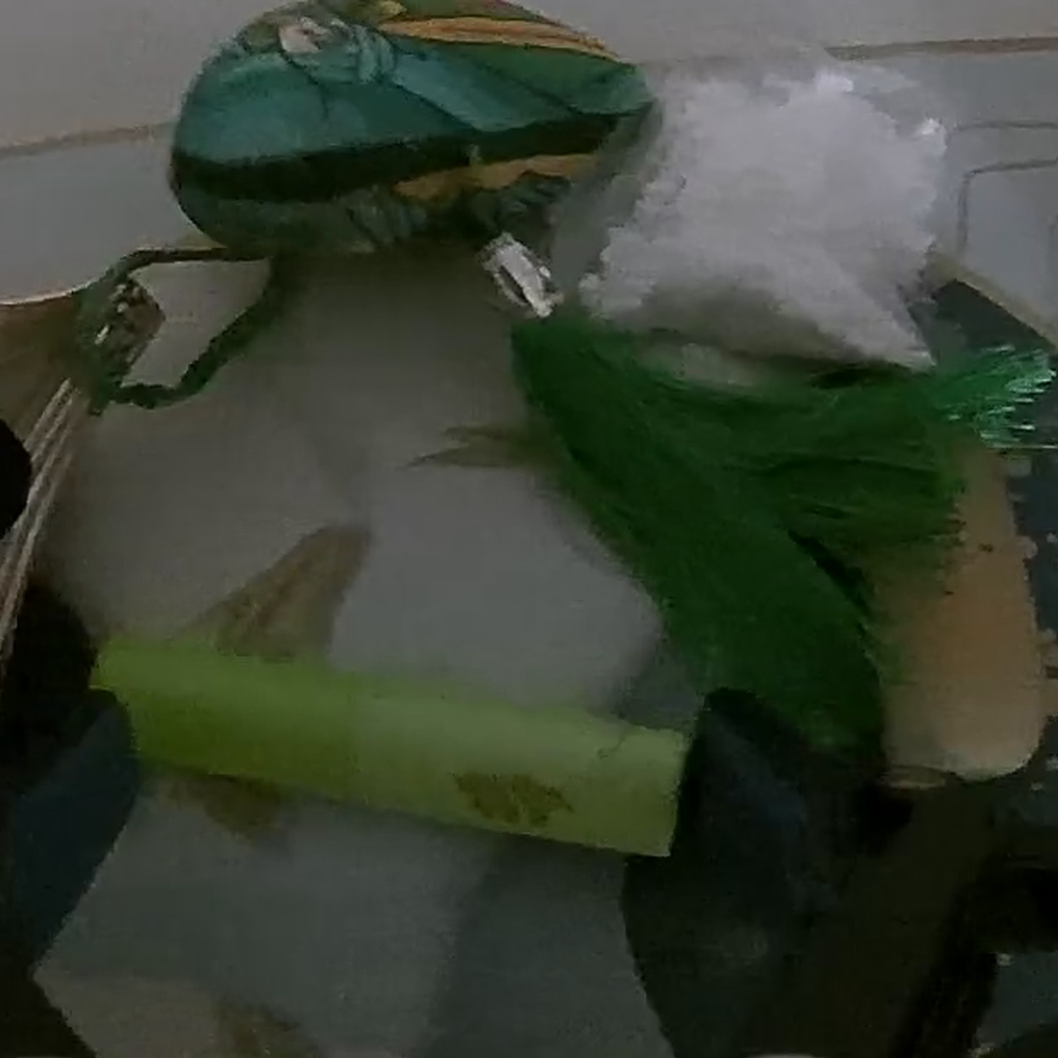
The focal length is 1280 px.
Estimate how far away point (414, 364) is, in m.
0.20
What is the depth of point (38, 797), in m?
0.10
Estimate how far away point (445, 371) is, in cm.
20.4
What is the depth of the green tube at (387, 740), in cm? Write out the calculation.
Physical size: about 1.6 cm
Endpoints: (375, 807), (398, 681)
Apparent size = sqrt((398 - 375)^2 + (807 - 681)^2) = 128 px
Depth = focal length * physical size / apparent size = 1280 * 1.6 / 128 = 16.0 cm
